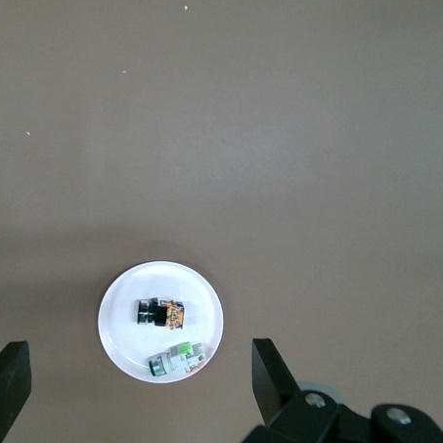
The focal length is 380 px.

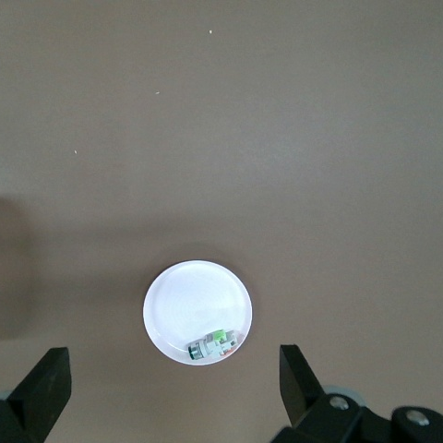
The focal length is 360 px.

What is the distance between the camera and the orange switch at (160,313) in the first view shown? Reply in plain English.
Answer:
0.545 meters from the camera.
